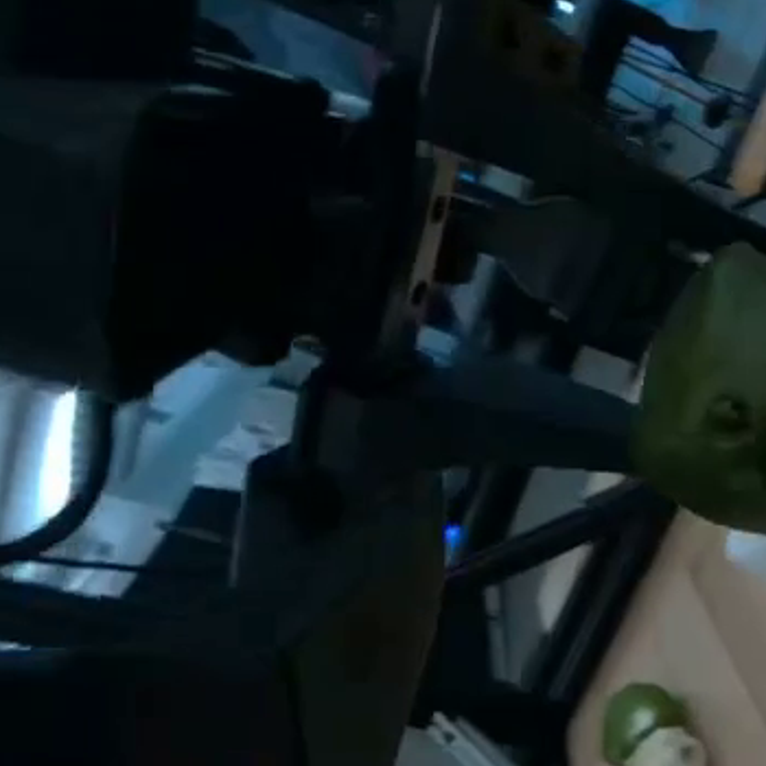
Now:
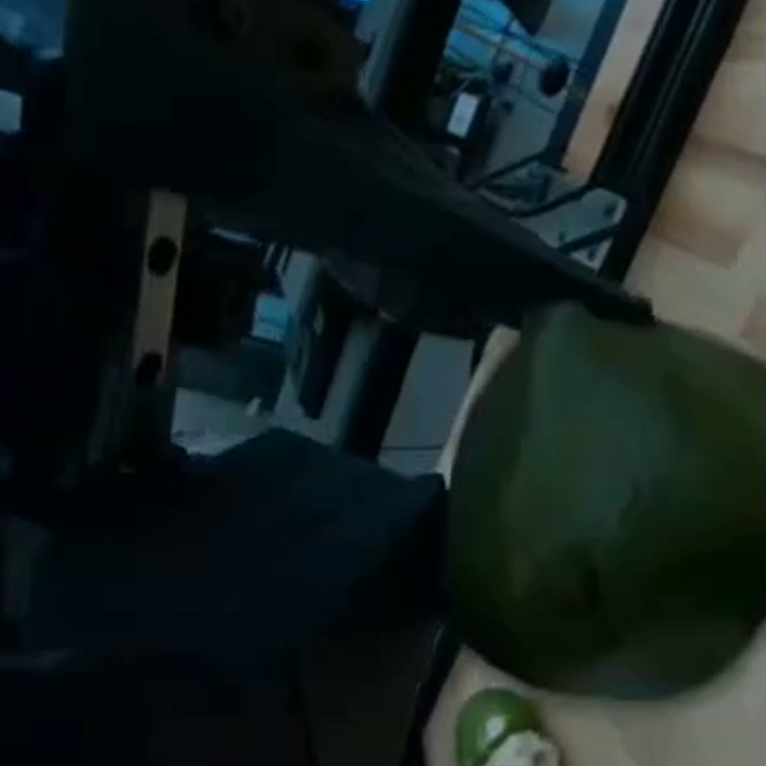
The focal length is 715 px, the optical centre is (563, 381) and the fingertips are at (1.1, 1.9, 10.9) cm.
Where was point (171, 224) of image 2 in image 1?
[445, 189]
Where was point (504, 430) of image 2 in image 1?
[691, 311]
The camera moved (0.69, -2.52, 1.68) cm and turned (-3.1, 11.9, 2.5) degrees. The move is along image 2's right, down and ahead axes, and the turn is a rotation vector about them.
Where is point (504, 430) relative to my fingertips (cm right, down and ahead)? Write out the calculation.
Same point in image 1: (691, 311)
Lens distortion: small
With the camera's turn undone = (691, 311) rotated by (3.1, -11.9, -2.5) degrees = (538, 271)
Shift in y = 271 − 430 = -159 px
Pixels from centre = 271 − 381 = -110 px
Depth = (focal length × move down − pixels from centre × move ahead) ÷ shift = (715 × (-2.52) − (-110) × 1.68) ÷ (-159) = (-1801.8 − (-184.8)) ÷ (-159) = -1617 ÷ (-159) = 10.2 cm
Right of the camera = (x − centre x) × depth ÷ focal length = (504 − 563) × 10.2 ÷ 715 = -0.8 cm
Down from the camera = (y − centre y) × depth ÷ focal length = (430 − 381) × 10.2 ÷ 715 = 0.7 cm
Offset = (right, down, depth) − fingertips = (-0.8, 0.7, 10.2) − (1.1, 1.9, 10.9) = (-1.9, -1.2, -0.7) cm
Between the fingers? maybe
